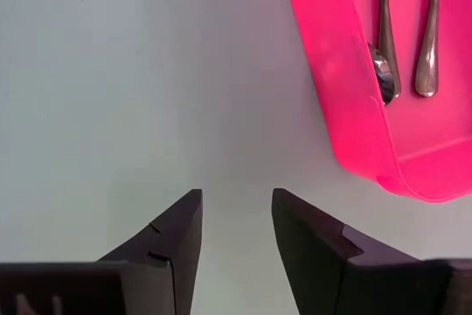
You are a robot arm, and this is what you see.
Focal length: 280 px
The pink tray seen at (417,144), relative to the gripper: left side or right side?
right
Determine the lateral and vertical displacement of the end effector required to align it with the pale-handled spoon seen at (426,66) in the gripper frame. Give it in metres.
Shift 0.137 m right and 0.047 m up.
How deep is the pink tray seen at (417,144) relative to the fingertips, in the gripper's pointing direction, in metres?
Approx. 0.099 m.
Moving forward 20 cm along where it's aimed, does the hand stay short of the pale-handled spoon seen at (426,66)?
No.
